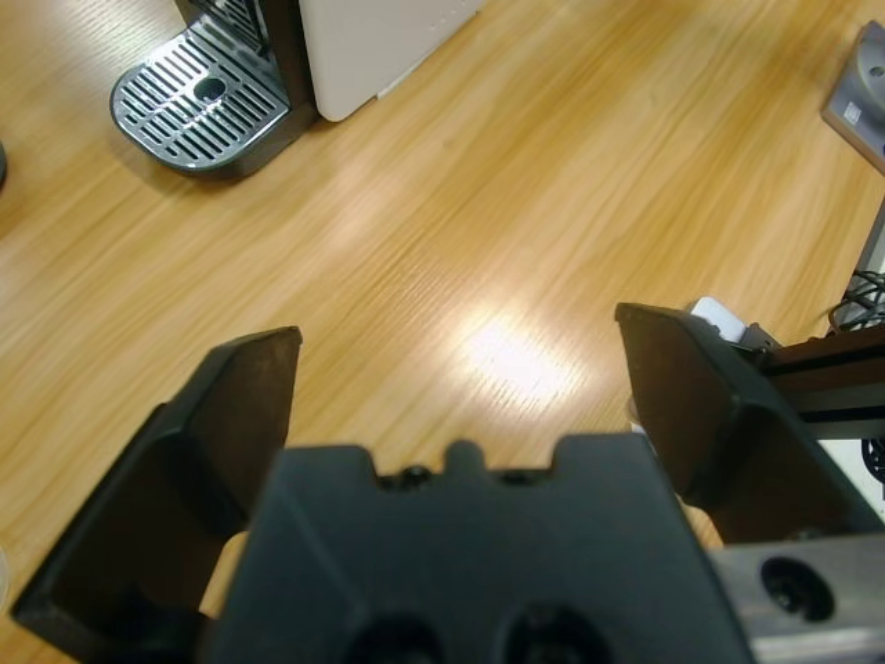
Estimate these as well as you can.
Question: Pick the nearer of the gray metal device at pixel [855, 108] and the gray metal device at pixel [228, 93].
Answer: gray metal device at pixel [228, 93]

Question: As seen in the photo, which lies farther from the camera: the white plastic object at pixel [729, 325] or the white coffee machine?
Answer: white plastic object

